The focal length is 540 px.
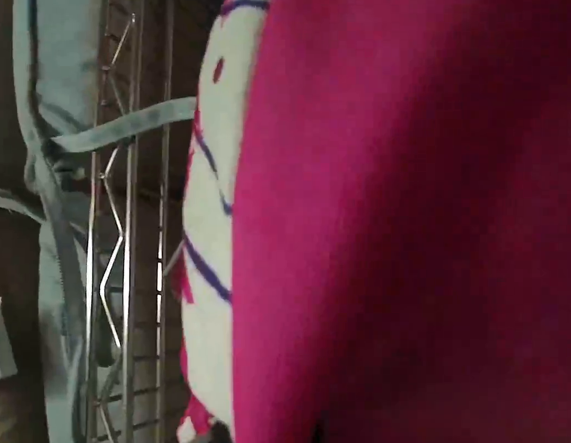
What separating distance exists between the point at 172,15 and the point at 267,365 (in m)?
0.32

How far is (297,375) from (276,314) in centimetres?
1.0

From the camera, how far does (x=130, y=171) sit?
0.27 meters

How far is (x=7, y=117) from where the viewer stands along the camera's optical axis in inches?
15.51

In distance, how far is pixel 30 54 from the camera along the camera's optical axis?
340 millimetres

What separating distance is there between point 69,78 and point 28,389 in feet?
0.69

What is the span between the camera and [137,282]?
310 mm

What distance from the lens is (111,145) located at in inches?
11.08

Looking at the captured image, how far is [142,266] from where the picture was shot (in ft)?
1.04

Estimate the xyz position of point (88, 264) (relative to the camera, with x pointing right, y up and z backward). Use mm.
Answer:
(-101, -21, -272)

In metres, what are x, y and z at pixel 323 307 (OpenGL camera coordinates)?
(0.006, -0.013, -0.084)

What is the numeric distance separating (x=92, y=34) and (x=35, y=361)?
21.9 centimetres

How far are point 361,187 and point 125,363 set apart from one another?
0.22 metres

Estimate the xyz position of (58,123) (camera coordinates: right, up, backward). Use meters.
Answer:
(-0.137, 0.062, -0.322)

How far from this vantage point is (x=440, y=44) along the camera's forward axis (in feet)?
0.27

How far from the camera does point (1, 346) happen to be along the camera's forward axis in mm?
316

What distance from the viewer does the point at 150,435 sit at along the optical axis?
302mm
